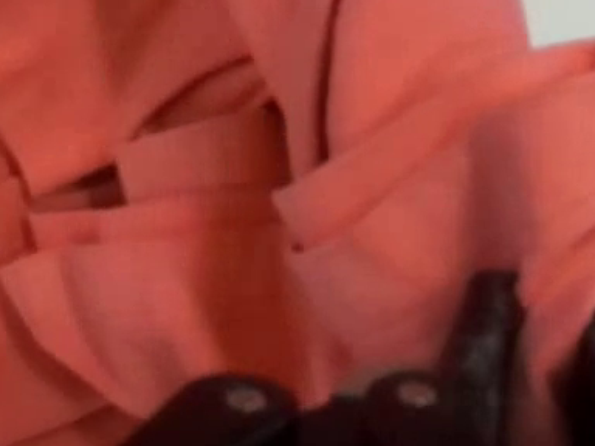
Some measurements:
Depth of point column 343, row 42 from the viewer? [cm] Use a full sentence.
The estimated depth of point column 343, row 42 from the camera is 17.2 centimetres.

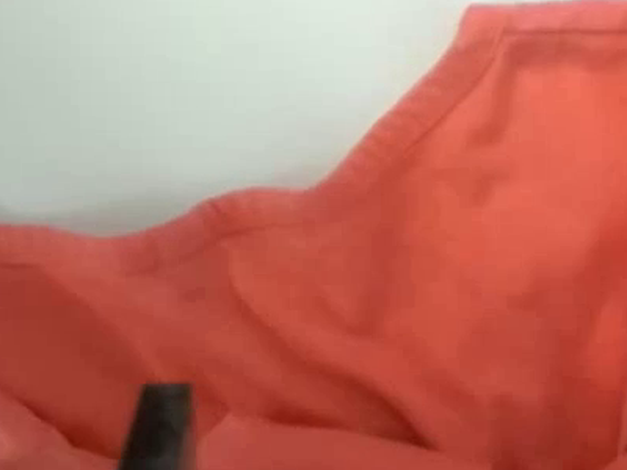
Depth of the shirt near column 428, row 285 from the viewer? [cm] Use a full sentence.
The estimated depth of the shirt near column 428, row 285 from the camera is 35.4 centimetres.

